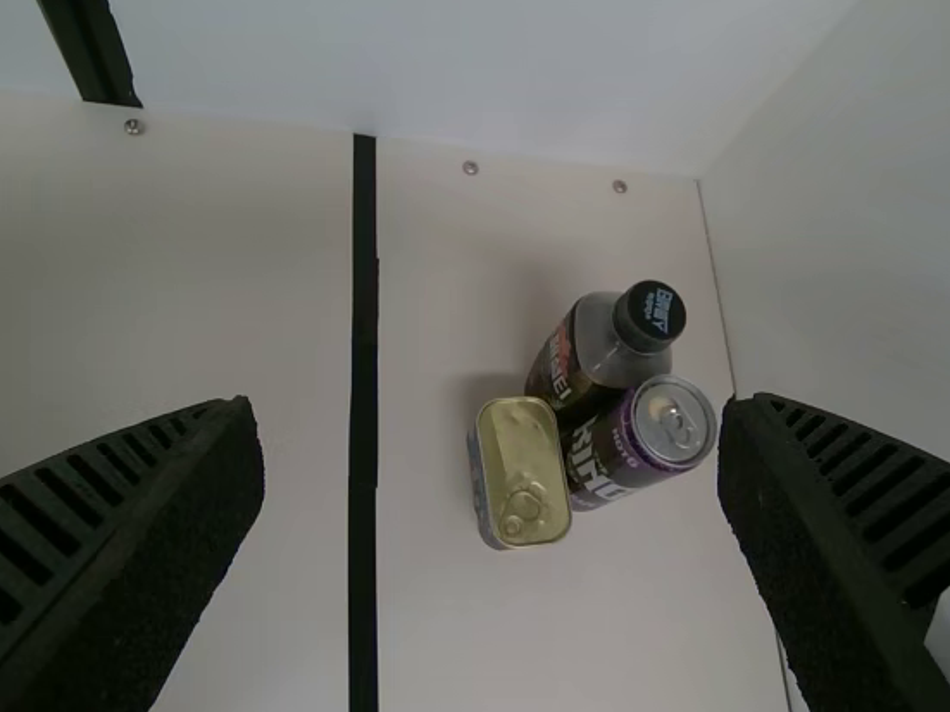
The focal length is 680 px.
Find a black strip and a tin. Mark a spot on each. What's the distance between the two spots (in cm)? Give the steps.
Black strip: at (362, 478), depth ≈ 46.5 cm
Tin: at (519, 473), depth ≈ 45.1 cm
Gap in the image plane ≈ 10.8 cm
Depth gap = 46.5 - 45.1 = 1.4 cm
Straight-line distance = sqrt(gap in the image plane^2 + depth gap^2) = sqrt(10.8^2 + 1.4^2) = 10.9 cm
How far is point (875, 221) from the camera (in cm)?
44.7
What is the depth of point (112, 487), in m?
0.08
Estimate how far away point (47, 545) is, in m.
0.07
